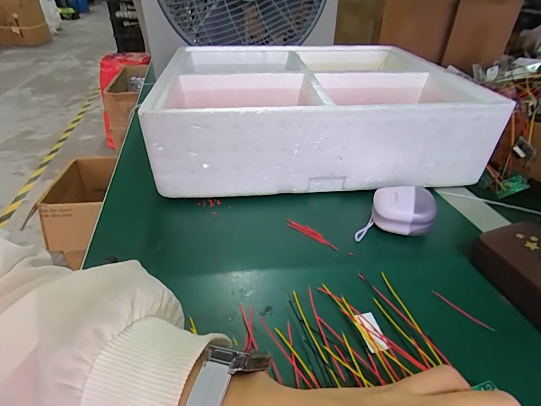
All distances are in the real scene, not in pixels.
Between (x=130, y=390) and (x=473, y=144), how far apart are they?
38.5 centimetres

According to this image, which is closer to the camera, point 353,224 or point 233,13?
point 353,224

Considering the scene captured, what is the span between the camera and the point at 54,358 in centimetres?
14.7

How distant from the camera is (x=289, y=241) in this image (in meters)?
0.387

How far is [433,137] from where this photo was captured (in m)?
0.340

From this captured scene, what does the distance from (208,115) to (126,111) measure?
3.535 ft

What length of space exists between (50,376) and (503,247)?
12.74 inches

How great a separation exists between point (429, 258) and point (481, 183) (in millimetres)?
183

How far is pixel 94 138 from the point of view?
206.0cm

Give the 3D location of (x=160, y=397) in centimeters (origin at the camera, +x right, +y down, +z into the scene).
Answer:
(-5.0, 8.8, 14.2)

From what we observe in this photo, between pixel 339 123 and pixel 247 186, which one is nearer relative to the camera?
pixel 339 123

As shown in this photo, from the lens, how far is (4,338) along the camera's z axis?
165 millimetres

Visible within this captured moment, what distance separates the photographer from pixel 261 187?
13.97 inches

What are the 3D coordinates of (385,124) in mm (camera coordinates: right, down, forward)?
(119, -81, 325)

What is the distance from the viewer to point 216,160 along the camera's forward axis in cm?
33.0

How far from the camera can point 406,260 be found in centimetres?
30.7

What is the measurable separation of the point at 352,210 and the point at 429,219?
0.309 ft

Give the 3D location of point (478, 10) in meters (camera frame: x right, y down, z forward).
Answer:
(0.436, -0.404, 0.657)

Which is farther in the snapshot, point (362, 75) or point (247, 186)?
point (362, 75)

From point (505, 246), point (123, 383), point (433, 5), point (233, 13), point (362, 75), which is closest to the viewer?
point (123, 383)

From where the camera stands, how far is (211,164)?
13.08 inches

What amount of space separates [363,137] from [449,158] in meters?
0.109

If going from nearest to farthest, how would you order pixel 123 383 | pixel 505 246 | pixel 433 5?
pixel 123 383 < pixel 505 246 < pixel 433 5
